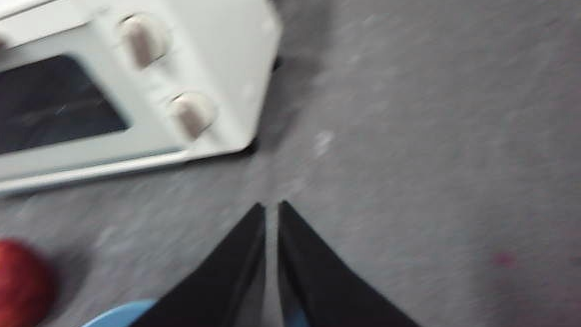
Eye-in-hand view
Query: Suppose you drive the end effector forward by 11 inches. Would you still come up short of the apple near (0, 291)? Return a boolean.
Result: False
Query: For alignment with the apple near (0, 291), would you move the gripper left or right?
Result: Left
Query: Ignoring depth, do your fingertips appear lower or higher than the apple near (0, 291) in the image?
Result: Higher
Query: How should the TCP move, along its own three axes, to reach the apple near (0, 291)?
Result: Left by 7.8 inches, down by 6.9 inches, forward by 6.2 inches
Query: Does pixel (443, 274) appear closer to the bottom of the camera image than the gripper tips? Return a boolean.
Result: True
